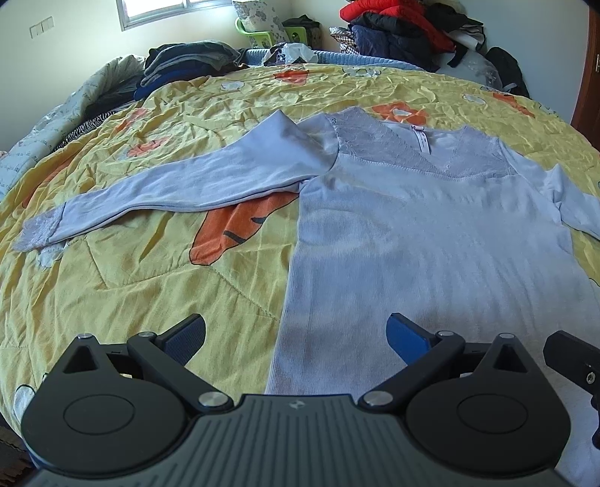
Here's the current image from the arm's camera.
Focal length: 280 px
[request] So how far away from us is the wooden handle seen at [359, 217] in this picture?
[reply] I don't see the wooden handle anywhere in the frame.
[request] At which pixel can you see a yellow quilt, and how far away, in inches?
[reply] [123, 277], 8.3 inches
[request] From where this photo was taken, how far away is pixel [412, 58]?
[reply] Estimated at 46.9 inches.
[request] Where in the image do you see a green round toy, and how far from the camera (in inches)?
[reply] I don't see the green round toy anywhere in the frame.
